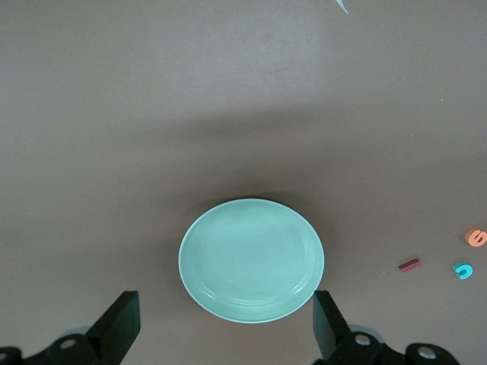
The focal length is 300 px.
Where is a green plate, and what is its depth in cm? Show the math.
Pixel: (253, 256)
Edge pixels: (179, 260), (323, 260)
Size in the image = 323 - 179 = 144 px
Actual size ≈ 19.5 cm
Distance = focal length × actual size / size in the image = 300 × 19.5 / 144 = 40.6 cm
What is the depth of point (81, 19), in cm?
32.7
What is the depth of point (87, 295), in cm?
44.7
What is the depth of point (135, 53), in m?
0.339
